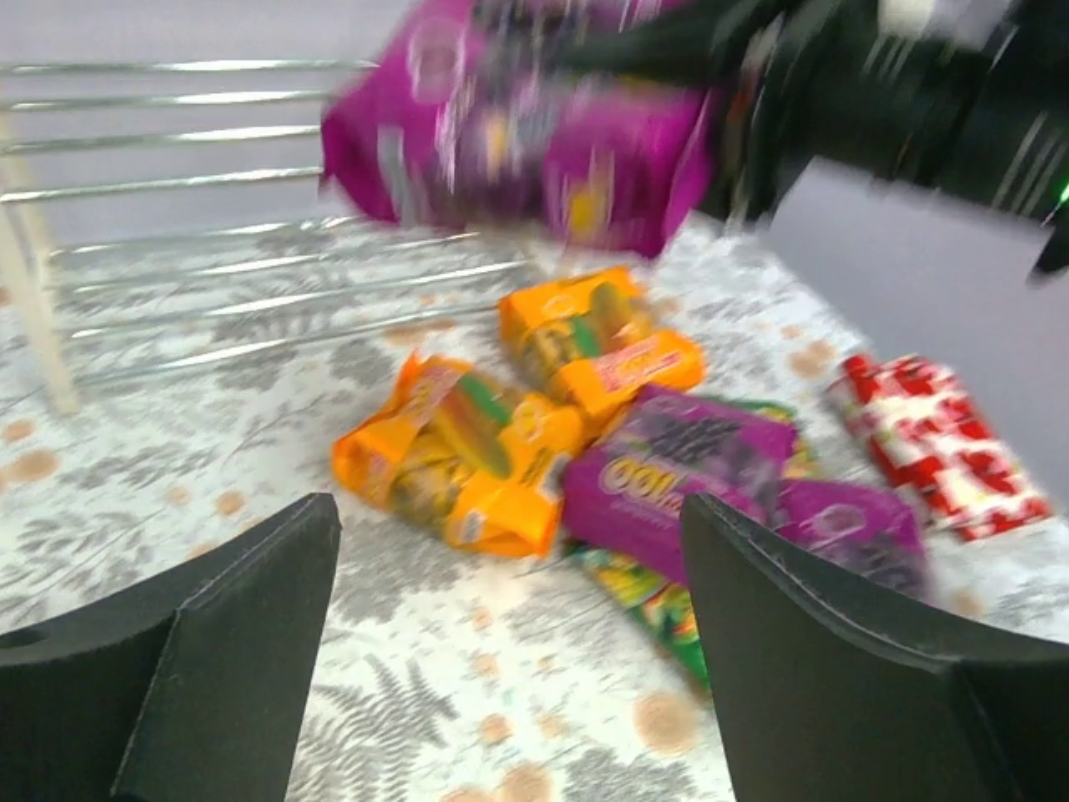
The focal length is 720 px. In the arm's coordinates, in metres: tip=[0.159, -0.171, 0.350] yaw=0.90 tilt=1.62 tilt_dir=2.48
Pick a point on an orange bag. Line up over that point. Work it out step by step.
Orange bag: at (455, 460)
Going straight down, the gripper lands: below the picture
Error right in the picture ≈ 0.003 m
Error up in the picture ≈ 0.238 m
Picture right, in the arm's axes = (cos(yaw), sin(yaw)) = (cos(0.90), sin(0.90)) = (0.622, 0.783)
Picture up, in the arm's axes = (-sin(yaw), cos(yaw)) = (-0.783, 0.622)
Move = error right · picture right + error up · picture up = 0.003 · (0.622, 0.783) + 0.238 · (-0.783, 0.622) = (-0.184, 0.150) m
Goal = tip + move = (0.159, -0.171) + (-0.184, 0.150) = (-0.025, -0.021) m
Distance to move = √((-0.184)² + 0.150²) = 0.237 m
Lined up before moving (within 0.02 m)? 0.237 ≥ 0.02, so no
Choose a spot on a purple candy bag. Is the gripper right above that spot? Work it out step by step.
Purple candy bag: at (685, 446)
Going straight down, the gripper lands: below the picture
Error right in the picture ≈ 0.167 m
Error up in the picture ≈ 0.247 m
Picture right, in the arm's axes = (cos(yaw), sin(yaw)) = (cos(0.90), sin(0.90)) = (0.622, 0.783)
Picture up, in the arm's axes = (-sin(yaw), cos(yaw)) = (-0.783, 0.622)
Move = error right · picture right + error up · picture up = 0.167 · (0.622, 0.783) + 0.247 · (-0.783, 0.622) = (-0.090, 0.284) m
Goal = tip + move = (0.159, -0.171) + (-0.090, 0.284) = (0.069, 0.113) m
Distance to move = √((-0.090)² + 0.284²) = 0.298 m
Lined up (within 0.02 m)? 0.298 ≥ 0.02, so no
